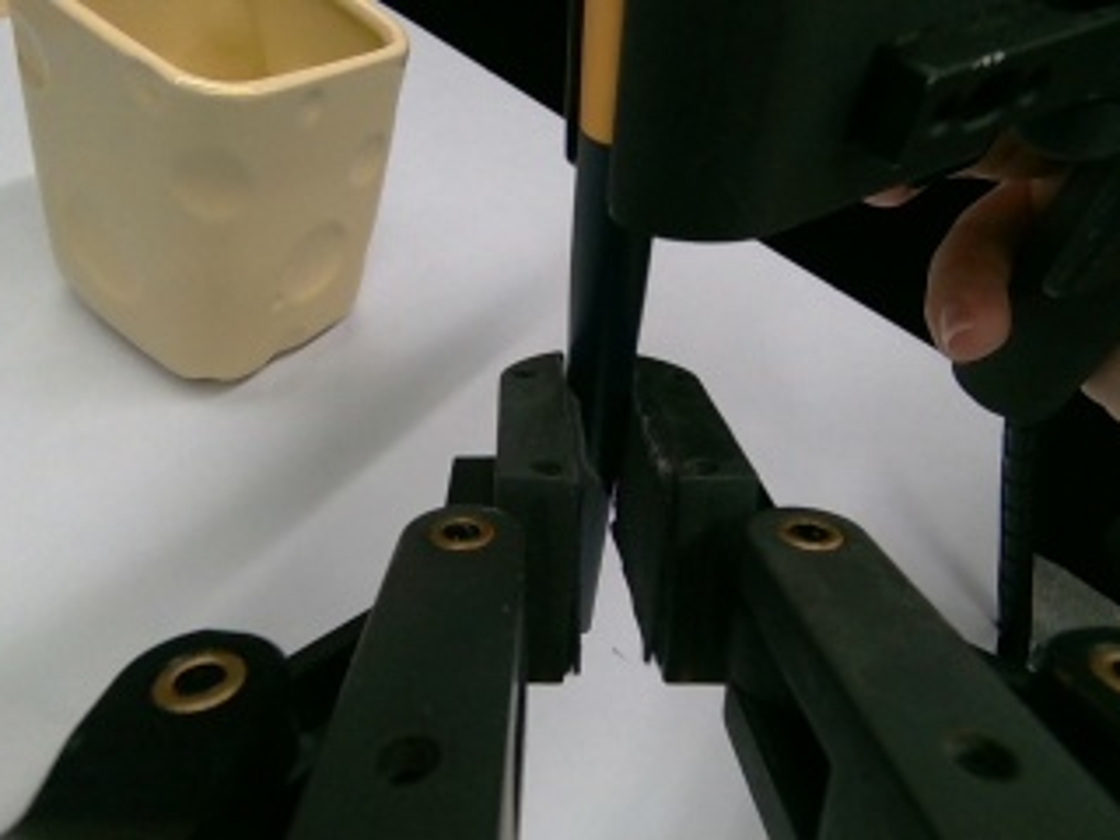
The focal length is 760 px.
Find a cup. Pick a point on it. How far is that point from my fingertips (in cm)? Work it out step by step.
Where the fingertips would meet: at (610, 434), depth ≈ 11.2 cm
Cup: at (215, 103), depth ≈ 17.6 cm
Forward = object depth - fingertip depth = 17.6 - 11.2 = 6.4 cm
Right of the fingertips ≈ -8.6 cm
Down from the fingertips ≈ -7.6 cm
Straight-line distance = √(forward² + right² + down²) = √(6.4² + (-8.6)² + (-7.6)²) = 13.1 cm
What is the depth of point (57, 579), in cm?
20.1
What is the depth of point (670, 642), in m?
0.089
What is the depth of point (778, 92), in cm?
6.6
